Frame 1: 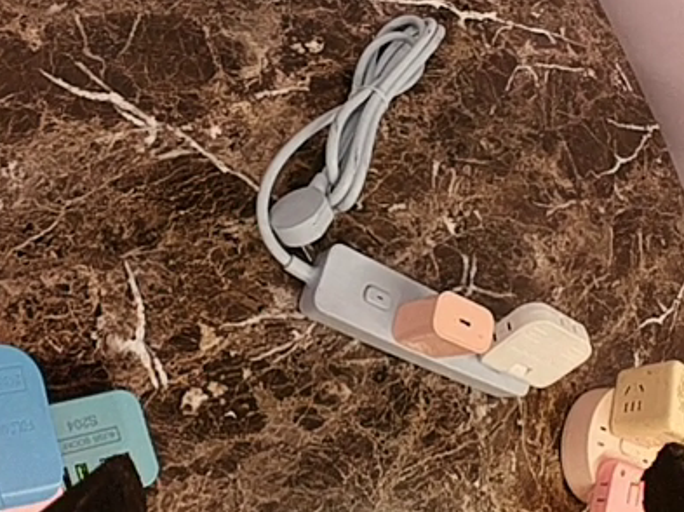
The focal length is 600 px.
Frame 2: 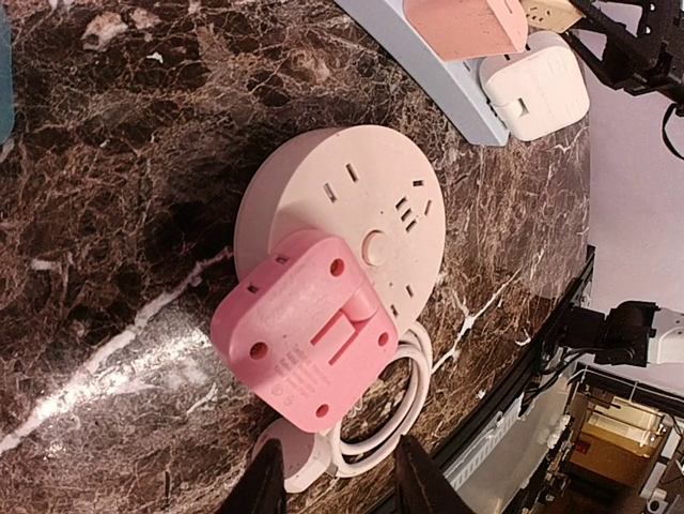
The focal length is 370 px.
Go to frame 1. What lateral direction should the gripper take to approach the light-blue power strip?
left

